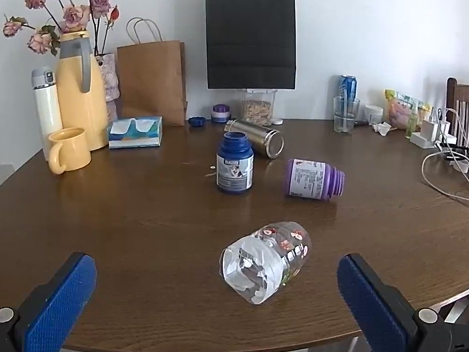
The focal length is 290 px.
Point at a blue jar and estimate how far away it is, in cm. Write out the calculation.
Position in the image: (234, 153)
Endpoints: (216, 162), (252, 162)
Apparent size = 252 - 216 = 36 px
Real size ~ 6.1 cm
Distance from the camera = focal length * real size / apparent size = 290 * 6.1 / 36 = 49.1 cm
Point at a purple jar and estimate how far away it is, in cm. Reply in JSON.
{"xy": [319, 180], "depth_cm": 44.0}
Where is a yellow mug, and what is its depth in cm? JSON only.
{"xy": [68, 153], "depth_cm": 56.6}
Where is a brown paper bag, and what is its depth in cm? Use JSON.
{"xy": [151, 76], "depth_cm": 81.8}
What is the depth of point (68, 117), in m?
0.63
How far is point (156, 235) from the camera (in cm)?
39.5
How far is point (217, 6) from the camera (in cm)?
69.1
